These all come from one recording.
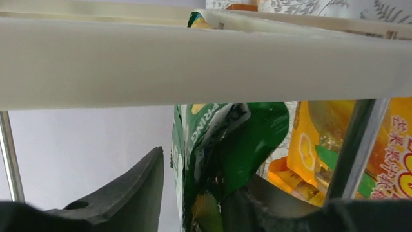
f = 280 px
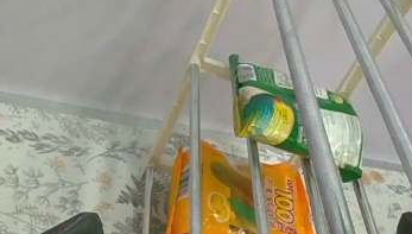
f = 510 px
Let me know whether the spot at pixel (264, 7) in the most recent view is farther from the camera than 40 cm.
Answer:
Yes.
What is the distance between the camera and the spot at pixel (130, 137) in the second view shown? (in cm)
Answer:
71.1 cm.
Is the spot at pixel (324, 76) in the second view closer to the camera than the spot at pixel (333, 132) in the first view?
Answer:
No.
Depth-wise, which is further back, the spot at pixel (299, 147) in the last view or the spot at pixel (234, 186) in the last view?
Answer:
The spot at pixel (234, 186) in the last view.
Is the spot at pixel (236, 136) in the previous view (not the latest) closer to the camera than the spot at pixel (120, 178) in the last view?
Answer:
Yes.
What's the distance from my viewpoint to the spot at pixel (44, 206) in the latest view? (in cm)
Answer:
57.9 cm.
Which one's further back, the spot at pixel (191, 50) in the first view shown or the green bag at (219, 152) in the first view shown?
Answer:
The green bag at (219, 152) in the first view shown.
